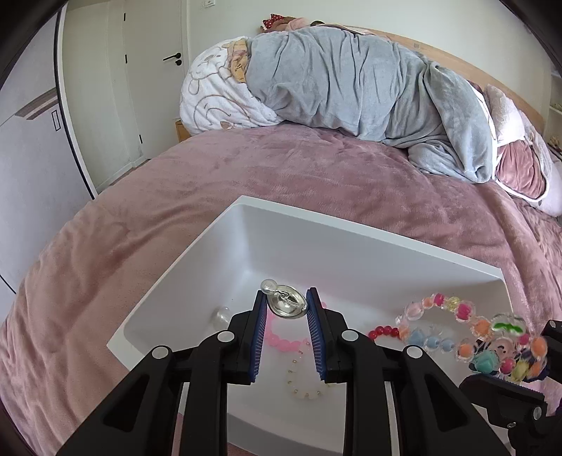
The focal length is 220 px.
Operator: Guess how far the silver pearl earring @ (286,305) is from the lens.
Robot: roughly 11.3 cm
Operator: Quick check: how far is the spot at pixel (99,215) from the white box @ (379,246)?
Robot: roughly 42.4 cm
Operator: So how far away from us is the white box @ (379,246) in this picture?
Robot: roughly 16.8 cm
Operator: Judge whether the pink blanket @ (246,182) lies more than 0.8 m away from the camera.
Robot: no
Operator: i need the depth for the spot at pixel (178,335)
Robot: roughly 15.8 cm
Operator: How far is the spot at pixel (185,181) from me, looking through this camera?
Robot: roughly 37.5 cm
